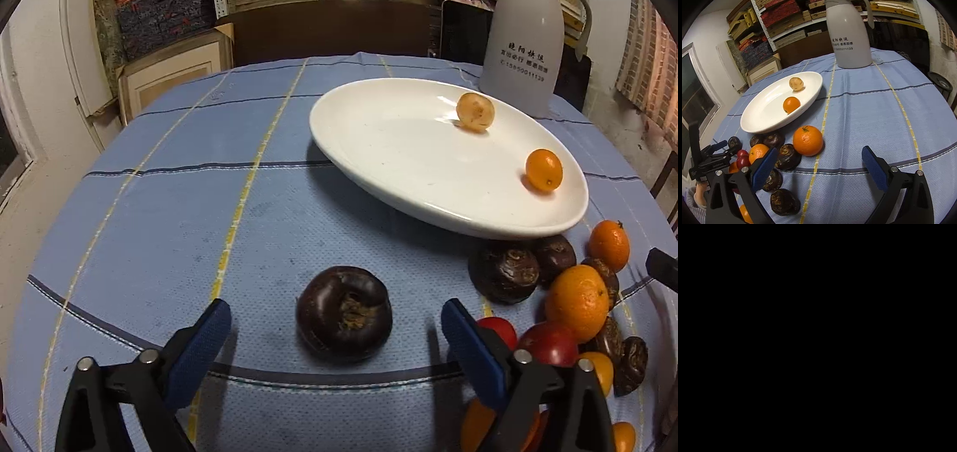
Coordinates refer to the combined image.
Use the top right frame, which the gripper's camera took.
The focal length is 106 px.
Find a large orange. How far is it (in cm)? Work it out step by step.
Pixel: (808, 140)
Edge pixels: (792, 141), (823, 141)
Apparent span = 823 - 792 = 31 px
Physical span ~ 4.4 cm
Depth = focal length * physical span / apparent span = 106 * 4.4 / 31 = 15.0 cm
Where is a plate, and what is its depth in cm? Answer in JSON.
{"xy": [757, 120], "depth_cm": 25.9}
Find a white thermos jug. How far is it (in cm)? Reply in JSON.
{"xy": [849, 34], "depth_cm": 23.9}
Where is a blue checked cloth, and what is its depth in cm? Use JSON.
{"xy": [879, 112], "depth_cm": 16.9}
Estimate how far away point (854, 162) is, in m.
0.129
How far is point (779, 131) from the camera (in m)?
0.193
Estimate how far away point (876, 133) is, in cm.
14.6
